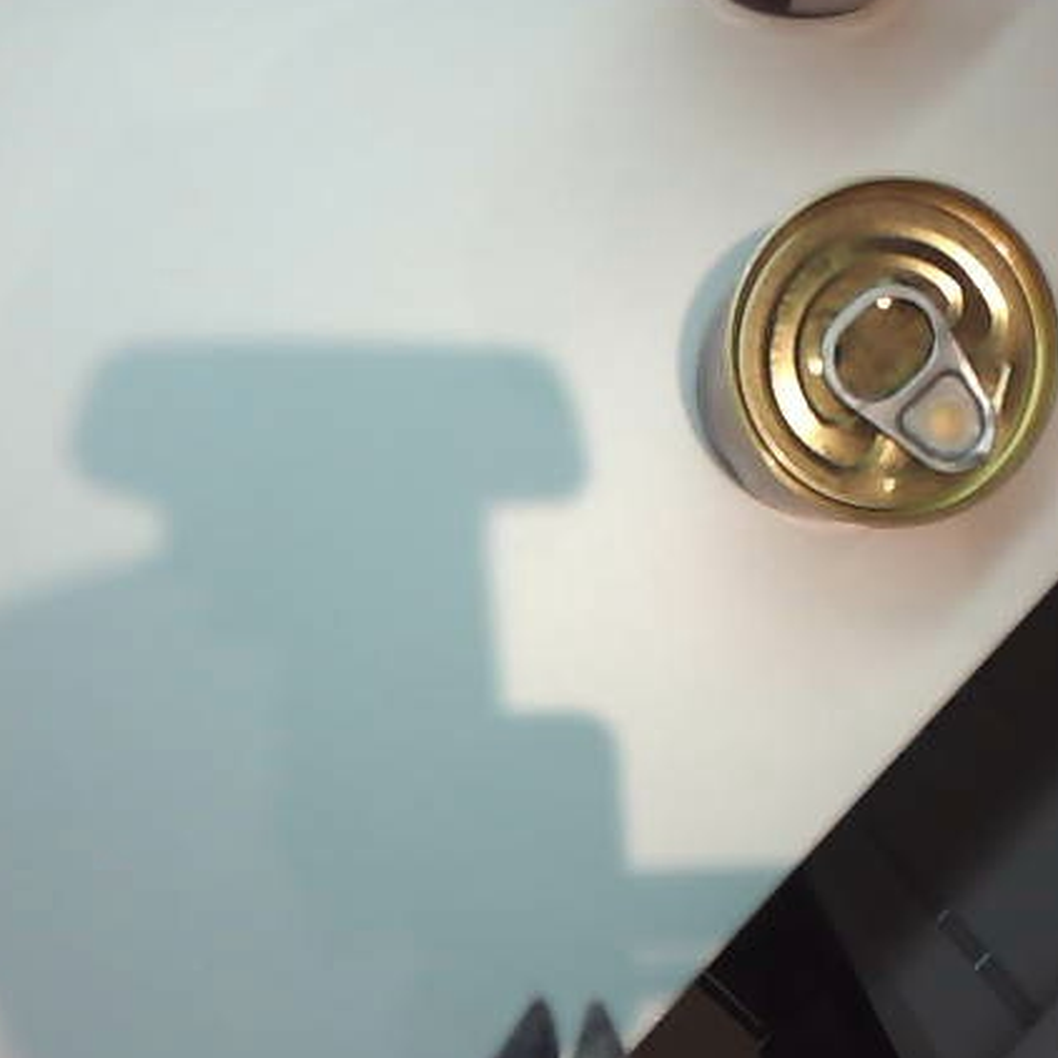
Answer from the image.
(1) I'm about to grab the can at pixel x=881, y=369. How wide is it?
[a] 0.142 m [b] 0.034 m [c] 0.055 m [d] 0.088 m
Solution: [c]
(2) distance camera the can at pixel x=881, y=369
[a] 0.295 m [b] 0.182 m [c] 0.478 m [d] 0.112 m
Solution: [b]
